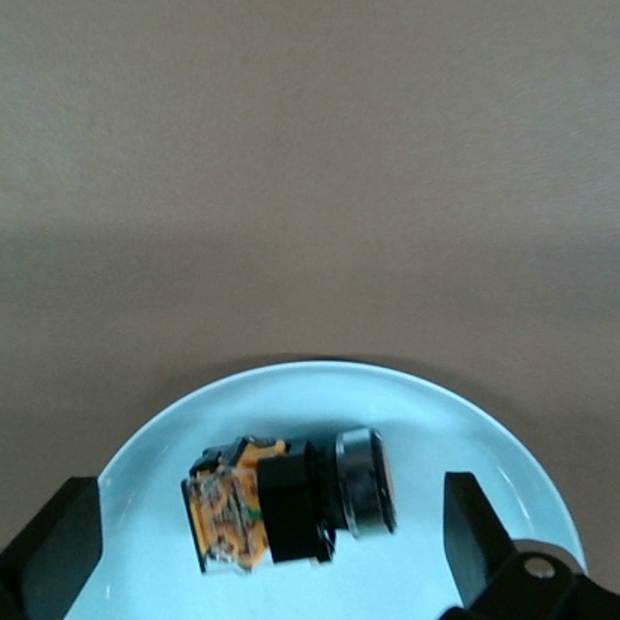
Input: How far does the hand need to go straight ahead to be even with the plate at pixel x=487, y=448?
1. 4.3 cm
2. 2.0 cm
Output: 1
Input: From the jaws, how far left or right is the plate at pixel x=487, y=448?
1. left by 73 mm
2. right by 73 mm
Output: 2
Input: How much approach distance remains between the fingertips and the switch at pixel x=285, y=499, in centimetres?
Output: 2.0 cm
